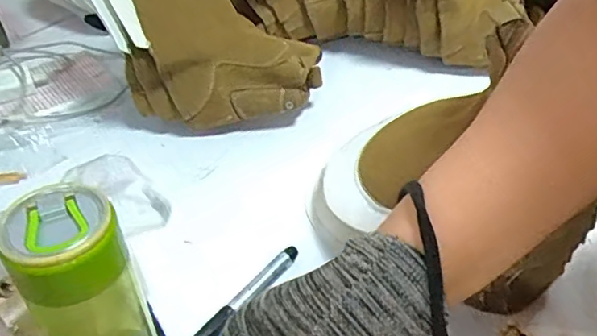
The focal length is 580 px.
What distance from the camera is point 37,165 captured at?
650 millimetres

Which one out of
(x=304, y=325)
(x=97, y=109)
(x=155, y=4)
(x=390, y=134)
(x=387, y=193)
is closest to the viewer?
(x=304, y=325)

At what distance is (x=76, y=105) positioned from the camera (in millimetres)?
735

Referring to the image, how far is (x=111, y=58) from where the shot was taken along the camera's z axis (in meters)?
0.815

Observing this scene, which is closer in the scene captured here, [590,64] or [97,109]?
[590,64]

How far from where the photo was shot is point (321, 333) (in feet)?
0.782

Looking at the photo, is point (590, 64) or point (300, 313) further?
point (590, 64)

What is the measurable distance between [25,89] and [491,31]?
0.597 metres

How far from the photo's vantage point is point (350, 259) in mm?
258

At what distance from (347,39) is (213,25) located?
8.06 inches

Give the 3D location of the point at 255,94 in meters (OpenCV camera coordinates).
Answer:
(-0.048, -0.084, 0.662)

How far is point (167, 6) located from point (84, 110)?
0.170 meters

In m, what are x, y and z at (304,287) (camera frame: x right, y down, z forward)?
(0.003, 0.053, 0.258)

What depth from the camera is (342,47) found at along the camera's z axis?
81.2 cm

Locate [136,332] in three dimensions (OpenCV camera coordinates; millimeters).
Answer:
(-125, 128, 457)

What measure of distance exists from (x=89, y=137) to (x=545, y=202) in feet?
1.830

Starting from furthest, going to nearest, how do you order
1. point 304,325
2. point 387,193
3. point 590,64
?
point 387,193, point 590,64, point 304,325

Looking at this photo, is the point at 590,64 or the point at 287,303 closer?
the point at 287,303

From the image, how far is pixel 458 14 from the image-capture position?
28.41 inches

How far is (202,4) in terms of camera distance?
27.83 inches

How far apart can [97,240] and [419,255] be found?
18.0 cm

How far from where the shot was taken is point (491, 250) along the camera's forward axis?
0.262 metres

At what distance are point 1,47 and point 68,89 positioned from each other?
0.101 m
